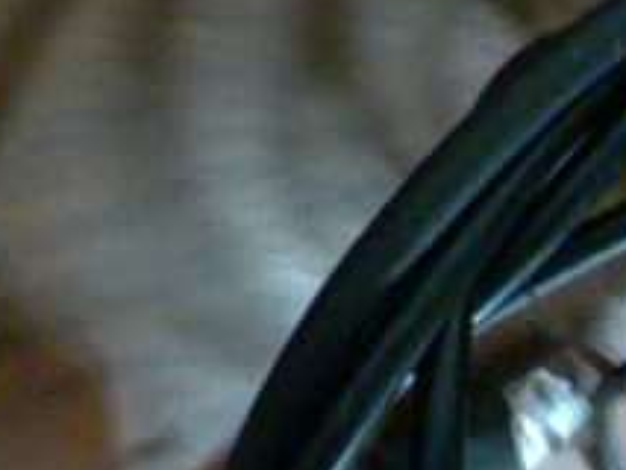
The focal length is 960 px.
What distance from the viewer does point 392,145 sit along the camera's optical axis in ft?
0.35

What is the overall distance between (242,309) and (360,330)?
0.053 feet

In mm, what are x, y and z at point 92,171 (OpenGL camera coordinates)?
(-21, 6, -89)

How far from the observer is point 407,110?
105 mm

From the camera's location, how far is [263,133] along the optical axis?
97 millimetres

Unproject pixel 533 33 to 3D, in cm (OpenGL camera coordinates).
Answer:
(2.4, 2.3, -11.1)

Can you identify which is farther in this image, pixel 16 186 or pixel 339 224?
pixel 339 224

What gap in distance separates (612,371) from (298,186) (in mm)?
61

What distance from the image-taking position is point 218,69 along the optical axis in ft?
0.30

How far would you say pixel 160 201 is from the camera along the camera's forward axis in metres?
0.09

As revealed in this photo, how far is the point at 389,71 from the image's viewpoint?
102 mm

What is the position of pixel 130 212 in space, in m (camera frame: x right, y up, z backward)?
(-0.018, 0.002, -0.093)

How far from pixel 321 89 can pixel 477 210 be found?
0.02m

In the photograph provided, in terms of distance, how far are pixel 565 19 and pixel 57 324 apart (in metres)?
0.07

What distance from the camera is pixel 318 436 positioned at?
91mm

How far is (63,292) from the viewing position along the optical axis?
0.302ft

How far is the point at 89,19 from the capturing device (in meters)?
0.08

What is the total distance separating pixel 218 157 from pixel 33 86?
0.02m

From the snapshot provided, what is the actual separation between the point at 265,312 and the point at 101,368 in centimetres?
1.9
